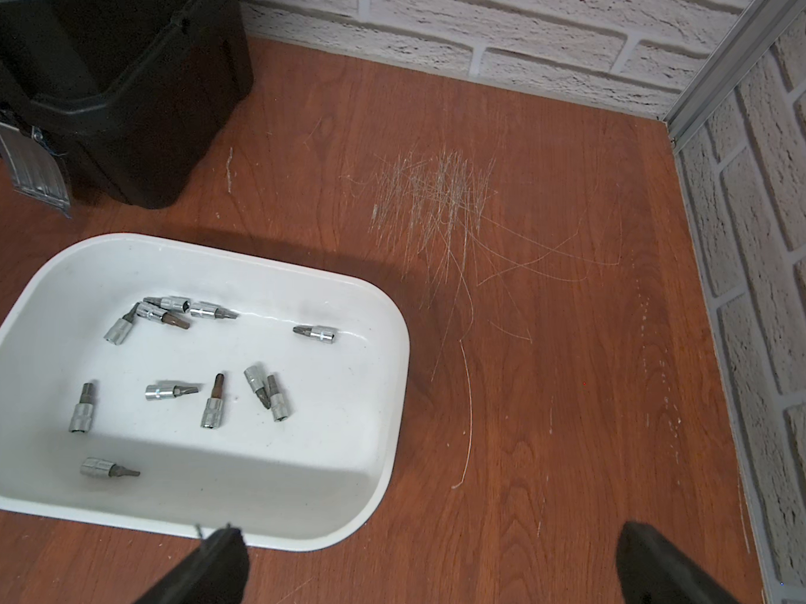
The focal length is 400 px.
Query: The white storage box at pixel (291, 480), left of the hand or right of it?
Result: Left
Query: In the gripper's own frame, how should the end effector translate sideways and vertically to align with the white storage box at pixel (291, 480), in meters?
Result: 0.106m to the left; 0.134m down
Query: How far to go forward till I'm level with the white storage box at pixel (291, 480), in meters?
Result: About 0.147m
